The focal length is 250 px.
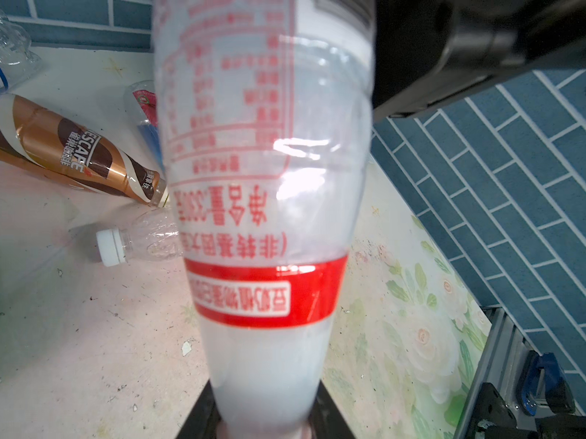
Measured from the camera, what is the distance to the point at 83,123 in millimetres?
281

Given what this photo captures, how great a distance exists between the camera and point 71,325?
19.1 cm

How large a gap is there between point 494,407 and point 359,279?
29.6cm

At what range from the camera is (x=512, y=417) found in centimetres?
43.8

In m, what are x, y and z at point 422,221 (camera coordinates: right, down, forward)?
(0.320, 0.010, 0.671)

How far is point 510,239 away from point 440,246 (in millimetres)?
125

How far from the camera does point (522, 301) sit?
586mm

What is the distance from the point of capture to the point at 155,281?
9.61 inches

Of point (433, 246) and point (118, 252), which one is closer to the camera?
point (118, 252)

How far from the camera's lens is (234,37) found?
43 mm

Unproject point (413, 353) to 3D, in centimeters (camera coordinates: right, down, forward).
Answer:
(18.7, 20.0, 40.1)

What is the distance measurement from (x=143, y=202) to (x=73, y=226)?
7.0 centimetres

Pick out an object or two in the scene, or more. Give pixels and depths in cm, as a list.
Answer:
- white bottle (262, 228): 4.7 cm
- brown bottle (72, 152): 20.7 cm

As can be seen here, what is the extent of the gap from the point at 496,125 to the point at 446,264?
10.42 inches

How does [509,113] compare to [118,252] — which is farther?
[509,113]

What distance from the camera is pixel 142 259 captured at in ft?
0.80

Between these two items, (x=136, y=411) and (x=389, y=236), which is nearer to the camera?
(x=136, y=411)

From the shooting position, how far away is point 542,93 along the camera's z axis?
1.584ft
